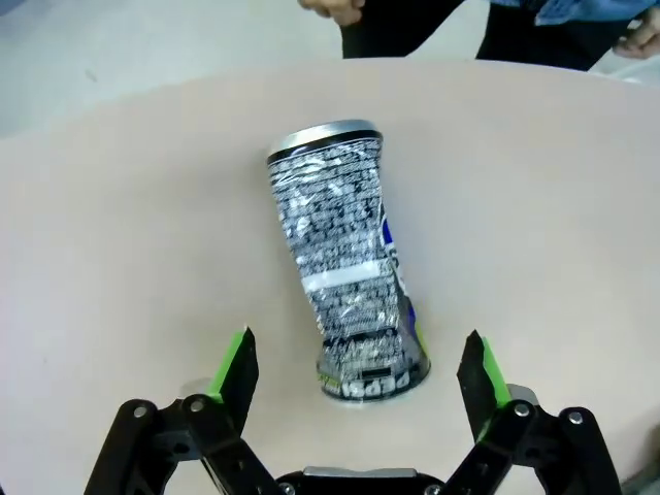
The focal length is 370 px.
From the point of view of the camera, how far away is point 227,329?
18.8 cm

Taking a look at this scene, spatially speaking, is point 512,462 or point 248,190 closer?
point 512,462

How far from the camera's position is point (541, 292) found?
0.197 metres

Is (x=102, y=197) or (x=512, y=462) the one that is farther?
(x=102, y=197)

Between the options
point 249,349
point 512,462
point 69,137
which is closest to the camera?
point 512,462

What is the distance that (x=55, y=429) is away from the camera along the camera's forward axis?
0.188 m

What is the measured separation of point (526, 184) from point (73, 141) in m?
0.264

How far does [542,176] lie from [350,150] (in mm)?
129

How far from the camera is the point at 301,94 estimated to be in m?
0.182

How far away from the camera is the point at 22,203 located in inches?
6.93

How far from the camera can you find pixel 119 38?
36.74 inches

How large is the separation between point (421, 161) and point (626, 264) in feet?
0.544

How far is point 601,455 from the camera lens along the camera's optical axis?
69 mm

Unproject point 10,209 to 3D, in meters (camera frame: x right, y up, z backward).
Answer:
(-0.204, 0.028, -0.176)

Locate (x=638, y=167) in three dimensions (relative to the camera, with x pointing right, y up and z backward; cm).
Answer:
(22.0, 6.1, -19.6)

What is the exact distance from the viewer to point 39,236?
7.03 inches

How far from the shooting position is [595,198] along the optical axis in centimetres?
19.5

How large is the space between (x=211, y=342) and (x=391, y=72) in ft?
0.569

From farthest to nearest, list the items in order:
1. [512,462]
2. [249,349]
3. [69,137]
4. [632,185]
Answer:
[632,185]
[69,137]
[249,349]
[512,462]

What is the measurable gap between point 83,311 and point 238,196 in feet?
0.381

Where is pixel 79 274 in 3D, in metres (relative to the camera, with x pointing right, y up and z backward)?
(-0.144, -0.012, -0.182)

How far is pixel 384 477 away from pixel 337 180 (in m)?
0.103

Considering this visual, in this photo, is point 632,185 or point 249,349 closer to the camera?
point 249,349
